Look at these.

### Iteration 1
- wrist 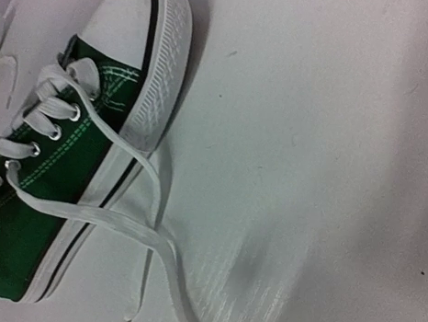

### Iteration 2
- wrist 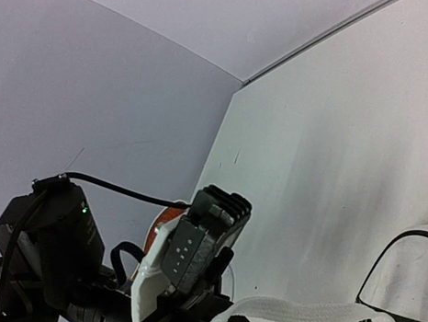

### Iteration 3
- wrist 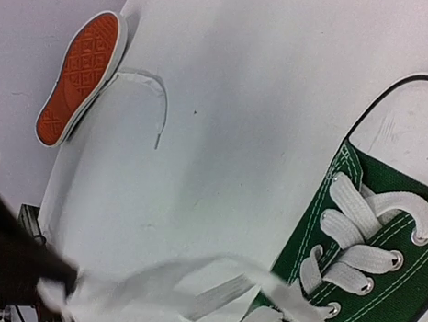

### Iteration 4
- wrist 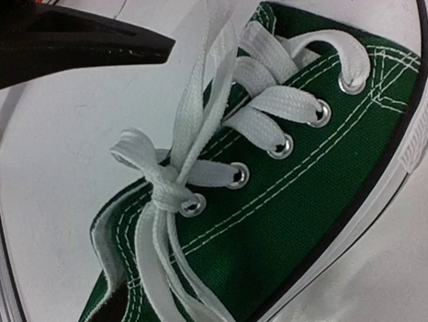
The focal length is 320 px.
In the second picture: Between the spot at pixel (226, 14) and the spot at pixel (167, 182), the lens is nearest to the spot at pixel (226, 14).
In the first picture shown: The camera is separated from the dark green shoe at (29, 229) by 172 millimetres.
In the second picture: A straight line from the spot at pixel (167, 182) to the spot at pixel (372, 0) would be 526 millimetres long.
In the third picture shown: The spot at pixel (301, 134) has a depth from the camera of 213 millimetres.
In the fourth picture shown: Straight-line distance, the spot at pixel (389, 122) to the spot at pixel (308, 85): 30 millimetres.
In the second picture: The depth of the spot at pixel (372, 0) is 388 millimetres.
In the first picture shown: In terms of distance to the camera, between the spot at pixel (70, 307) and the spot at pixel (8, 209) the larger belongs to the spot at pixel (70, 307).
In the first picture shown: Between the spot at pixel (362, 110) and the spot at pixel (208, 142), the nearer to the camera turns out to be the spot at pixel (362, 110).
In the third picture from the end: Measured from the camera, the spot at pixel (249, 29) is 581 millimetres away.
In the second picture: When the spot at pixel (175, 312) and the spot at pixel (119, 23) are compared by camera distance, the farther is the spot at pixel (119, 23).
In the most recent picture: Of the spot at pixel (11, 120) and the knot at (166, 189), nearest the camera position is the knot at (166, 189).
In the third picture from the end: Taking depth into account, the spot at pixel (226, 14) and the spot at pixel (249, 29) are 53 millimetres apart.
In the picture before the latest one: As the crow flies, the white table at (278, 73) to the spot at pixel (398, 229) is 159 millimetres.
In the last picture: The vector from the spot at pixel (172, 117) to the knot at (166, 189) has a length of 116 millimetres.
